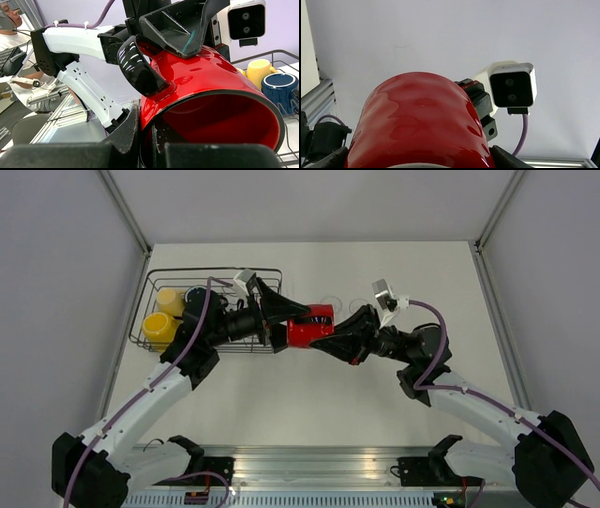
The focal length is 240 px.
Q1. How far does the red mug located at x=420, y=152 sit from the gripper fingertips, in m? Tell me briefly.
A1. 0.055 m from the fingertips.

